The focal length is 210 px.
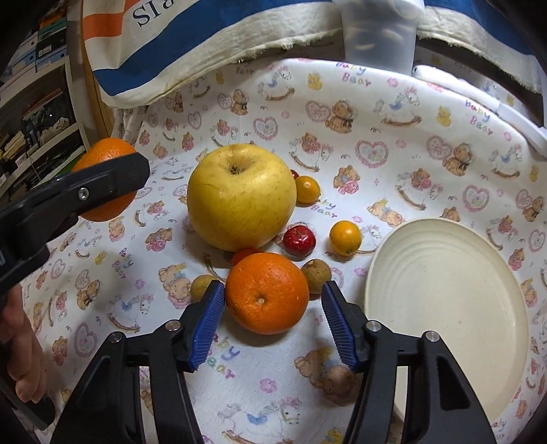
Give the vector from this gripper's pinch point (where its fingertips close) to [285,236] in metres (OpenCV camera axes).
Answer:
(0.009, -0.031, 0.038)

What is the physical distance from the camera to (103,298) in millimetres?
139

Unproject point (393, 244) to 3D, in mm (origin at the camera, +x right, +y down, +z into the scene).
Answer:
(96, 11, 149)

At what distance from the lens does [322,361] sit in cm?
11.2

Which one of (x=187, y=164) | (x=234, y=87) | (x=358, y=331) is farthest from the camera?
(x=187, y=164)

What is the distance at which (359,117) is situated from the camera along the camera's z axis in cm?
17.6

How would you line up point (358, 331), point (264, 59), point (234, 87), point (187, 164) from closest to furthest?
point (358, 331)
point (264, 59)
point (234, 87)
point (187, 164)

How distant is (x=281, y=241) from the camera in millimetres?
184

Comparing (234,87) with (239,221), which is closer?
(239,221)

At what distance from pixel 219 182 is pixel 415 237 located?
0.17m

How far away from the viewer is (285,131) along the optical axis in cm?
23.3

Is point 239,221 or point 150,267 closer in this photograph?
point 239,221

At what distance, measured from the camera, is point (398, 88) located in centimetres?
13.4

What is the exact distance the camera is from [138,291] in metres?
0.15

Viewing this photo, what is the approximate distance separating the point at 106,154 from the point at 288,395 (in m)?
0.17

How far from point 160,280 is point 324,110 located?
0.750 ft

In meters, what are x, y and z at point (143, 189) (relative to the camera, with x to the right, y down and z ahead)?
(-0.191, -0.061, 0.262)

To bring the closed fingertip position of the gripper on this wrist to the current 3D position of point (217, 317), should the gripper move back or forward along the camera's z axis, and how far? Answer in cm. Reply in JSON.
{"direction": "back", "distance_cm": 3.1}

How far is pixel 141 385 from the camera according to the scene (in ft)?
0.31

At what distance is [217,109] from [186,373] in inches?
12.12

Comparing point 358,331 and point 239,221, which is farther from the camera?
point 239,221

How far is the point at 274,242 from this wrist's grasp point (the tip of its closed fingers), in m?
0.06

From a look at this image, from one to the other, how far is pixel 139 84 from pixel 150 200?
0.619 ft

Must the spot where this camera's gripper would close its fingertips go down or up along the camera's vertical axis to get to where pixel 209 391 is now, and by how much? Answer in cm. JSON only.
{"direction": "down", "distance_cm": 6.4}

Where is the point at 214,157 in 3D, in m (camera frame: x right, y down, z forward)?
(-0.044, -0.055, 0.146)

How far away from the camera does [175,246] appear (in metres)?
0.18

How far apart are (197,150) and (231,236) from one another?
0.783 ft
